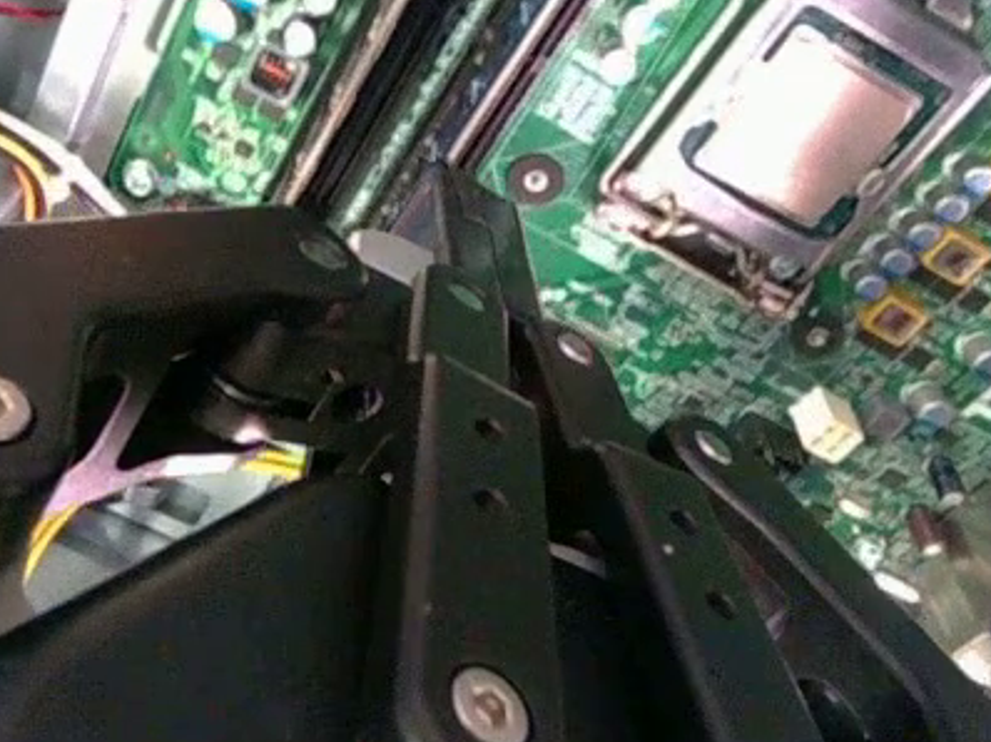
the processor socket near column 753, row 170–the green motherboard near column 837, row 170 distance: 1.6 centimetres.
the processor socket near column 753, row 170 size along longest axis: 6.6 centimetres.
